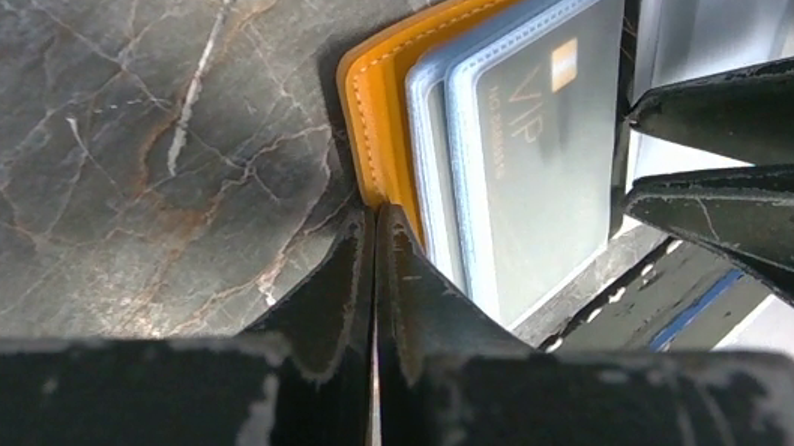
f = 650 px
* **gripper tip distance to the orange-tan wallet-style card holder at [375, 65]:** 4.0 centimeters
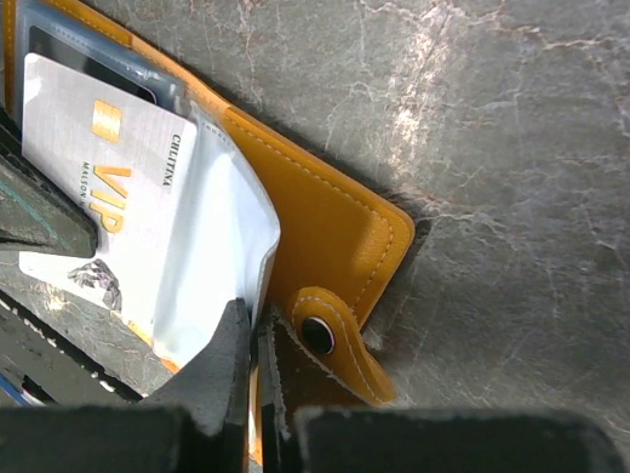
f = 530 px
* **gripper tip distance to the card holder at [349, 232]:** 3.8 centimeters
